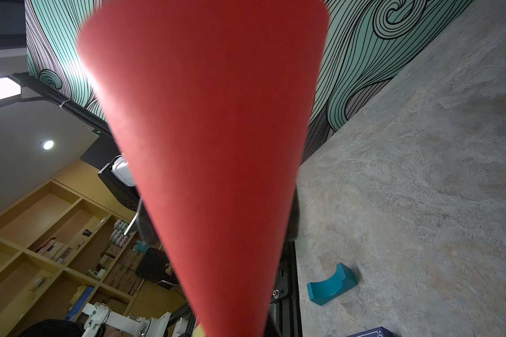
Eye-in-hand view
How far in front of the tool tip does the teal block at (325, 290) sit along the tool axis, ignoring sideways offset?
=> 13.5 centimeters.
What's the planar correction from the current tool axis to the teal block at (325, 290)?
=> Right: 14.2 centimeters, down: 22.7 centimeters.
